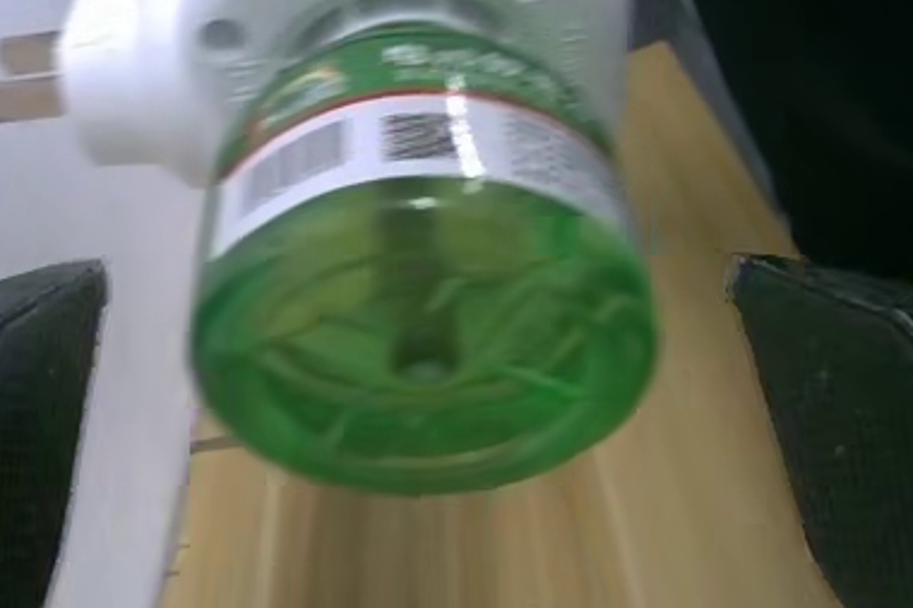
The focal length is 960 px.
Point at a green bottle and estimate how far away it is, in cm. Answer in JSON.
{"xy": [421, 186], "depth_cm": 8.0}
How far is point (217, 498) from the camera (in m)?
0.463
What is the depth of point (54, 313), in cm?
8.5
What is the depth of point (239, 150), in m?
0.097
